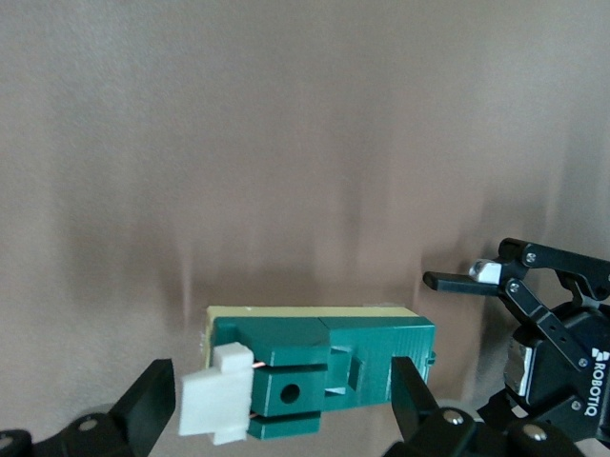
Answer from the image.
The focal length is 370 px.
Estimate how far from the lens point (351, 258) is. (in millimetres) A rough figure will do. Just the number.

209

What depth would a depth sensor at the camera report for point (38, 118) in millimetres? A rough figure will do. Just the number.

145

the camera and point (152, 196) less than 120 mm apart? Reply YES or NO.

NO

